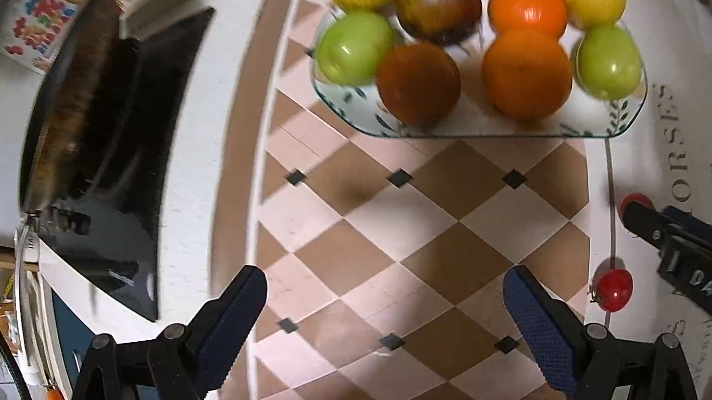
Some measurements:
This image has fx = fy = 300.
(1) Measuring sideways from the fruit plate @ [583, 117], which edge of the frame, left or right, could a ruler reach in the shortest distance?
Solution: Right.
(2) If the orange @ [527, 70] is nudged a bit to the left in the camera view, does the horizontal gap between it and the green apple @ [352, 48] shrink?
Solution: Yes.
(3) Once the photo is flipped left to right, which side of the frame holds the fruit plate @ [583, 117], left or right?
Solution: Left.
